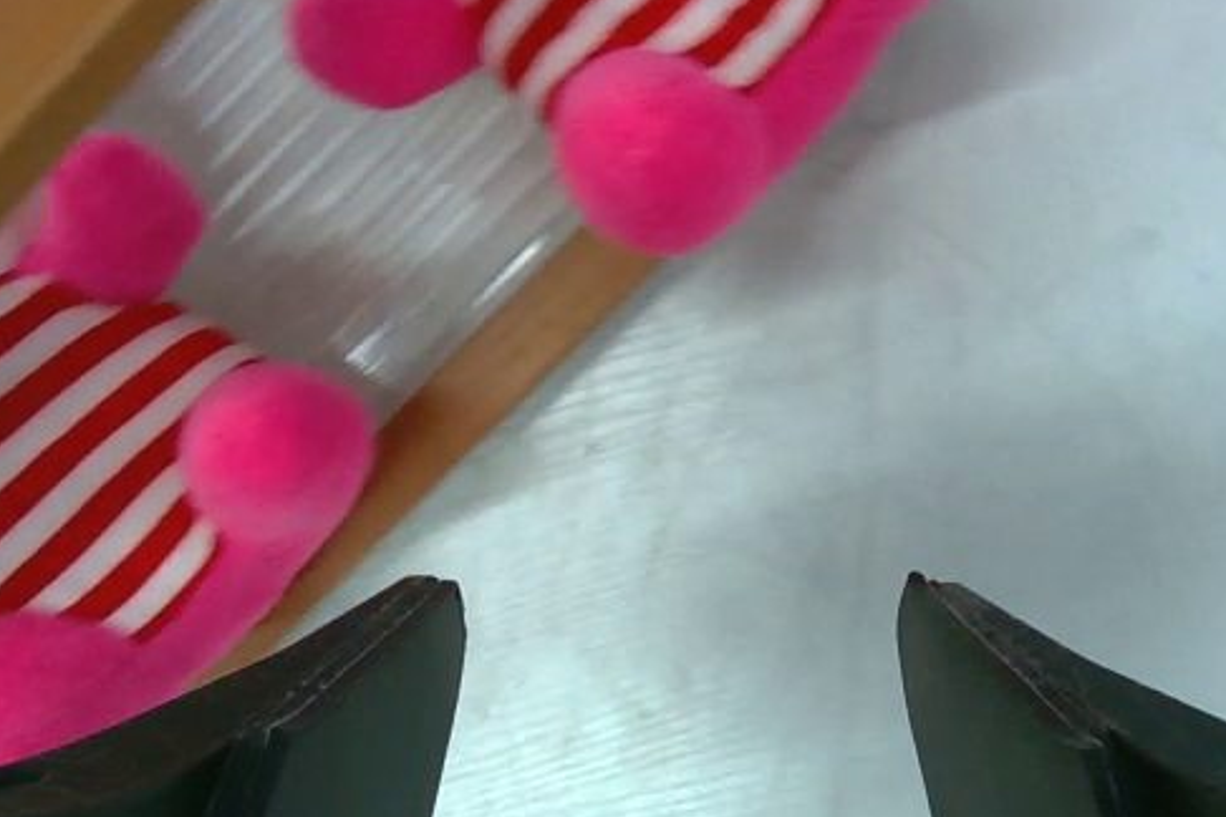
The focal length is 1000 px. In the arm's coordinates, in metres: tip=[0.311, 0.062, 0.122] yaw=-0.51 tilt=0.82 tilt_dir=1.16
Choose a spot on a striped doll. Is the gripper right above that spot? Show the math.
Striped doll: pixel (112, 485)
Where the gripper would land: (716, 507)
Offset right in the image ≈ -0.119 m
Offset up in the image ≈ 0.010 m
Image right, in the arm's axes = (cos(yaw), sin(yaw)) = (cos(-0.51), sin(-0.51)) = (0.873, -0.488)
Image up, in the arm's axes = (-sin(yaw), cos(yaw)) = (0.488, 0.873)
Move = offset right * image right + offset up * image up = -0.119 * (0.873, -0.488) + 0.010 * (0.488, 0.873) = (-0.099, 0.067) m
Goal = tip + move = (0.311, 0.062) + (-0.099, 0.067) = (0.212, 0.129) m
Distance to move = sqrt((-0.099)^2 + 0.067^2) = 0.120 m
Lined up (within 0.02 m)? 0.120 >= 0.02, so no
